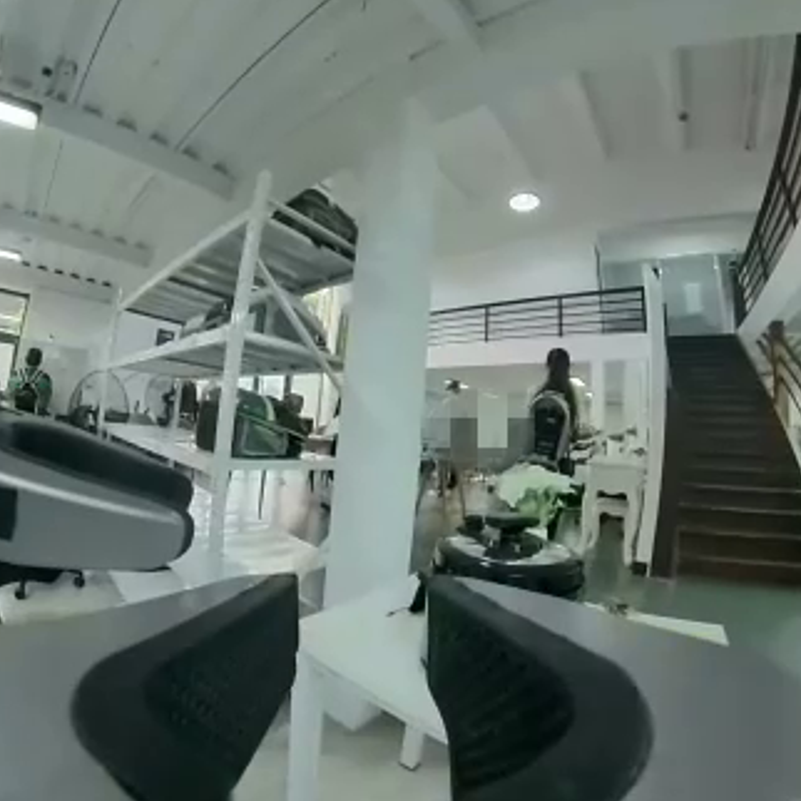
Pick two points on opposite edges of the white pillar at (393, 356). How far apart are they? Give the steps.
True span ≈ 31.2 cm
Edge pixels: (348, 352), (427, 359)
Apparent span = √((427 - 348)² + (359 - 352)²) = 79 px
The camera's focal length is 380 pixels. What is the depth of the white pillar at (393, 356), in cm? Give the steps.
Depth = focal length × true span / apparent span = 380 × 31.2 / 79 = 150.1 cm
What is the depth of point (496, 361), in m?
7.346
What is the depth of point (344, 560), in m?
1.327
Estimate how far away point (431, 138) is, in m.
1.533
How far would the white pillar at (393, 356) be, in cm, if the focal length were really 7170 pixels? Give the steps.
Depth = focal length × true span / apparent span = 7170 × 31.2 / 79 = 2831.7 cm
